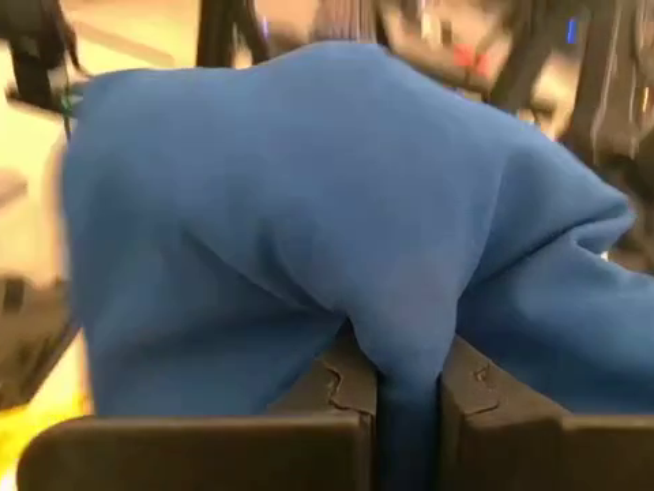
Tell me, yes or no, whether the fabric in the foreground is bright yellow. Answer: No, it's blue.
I want to know how far the dark blue cloth at 327,217 is from the camera. Answer in m. Answer: 0.085m from the camera.
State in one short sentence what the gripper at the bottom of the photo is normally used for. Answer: It is normally used for grasping and holding objects.
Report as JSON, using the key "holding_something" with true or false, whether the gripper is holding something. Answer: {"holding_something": true}
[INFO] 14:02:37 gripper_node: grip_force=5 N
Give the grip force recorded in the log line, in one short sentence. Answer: The recorded grip force is 5 N.
How far away does the spot at pixel 465,123 sit from the point where this was shot, in m? Answer: It's about 0.097m away.
So how far away from us is the spot at pixel 324,276 in this picture, in m? Answer: About 0.084m from the camera.
